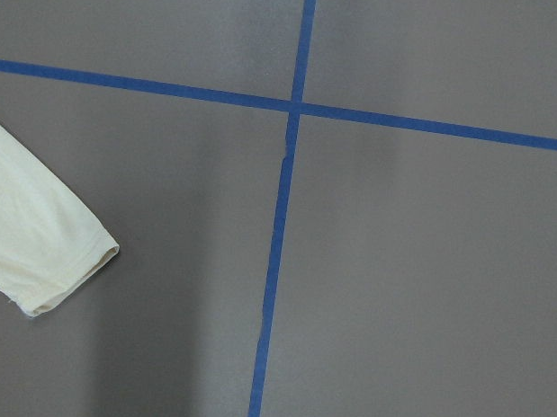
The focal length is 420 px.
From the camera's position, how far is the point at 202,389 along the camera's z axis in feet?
1.176

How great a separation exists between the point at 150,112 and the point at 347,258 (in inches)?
8.37

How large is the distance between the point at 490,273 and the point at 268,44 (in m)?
0.284

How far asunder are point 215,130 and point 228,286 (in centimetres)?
13.5

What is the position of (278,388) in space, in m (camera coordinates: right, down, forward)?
(0.000, 0.157, 0.362)

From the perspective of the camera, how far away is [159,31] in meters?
0.359

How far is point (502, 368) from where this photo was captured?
1.220ft

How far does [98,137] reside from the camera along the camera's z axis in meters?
0.356

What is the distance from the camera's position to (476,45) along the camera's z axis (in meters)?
0.373

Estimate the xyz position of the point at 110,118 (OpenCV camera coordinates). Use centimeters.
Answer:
(-14.4, -7.7, 35.7)

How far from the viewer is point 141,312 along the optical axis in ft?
1.170

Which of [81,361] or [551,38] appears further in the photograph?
[551,38]

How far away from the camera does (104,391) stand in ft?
1.163

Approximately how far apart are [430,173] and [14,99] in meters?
0.365

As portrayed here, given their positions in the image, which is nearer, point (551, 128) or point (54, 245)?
point (54, 245)

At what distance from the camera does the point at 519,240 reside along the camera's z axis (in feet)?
1.226

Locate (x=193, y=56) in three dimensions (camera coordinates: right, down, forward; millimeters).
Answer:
(-74, -132, 361)

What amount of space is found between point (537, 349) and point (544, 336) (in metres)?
0.013

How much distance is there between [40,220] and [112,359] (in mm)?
133

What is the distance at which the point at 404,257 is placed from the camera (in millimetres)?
368
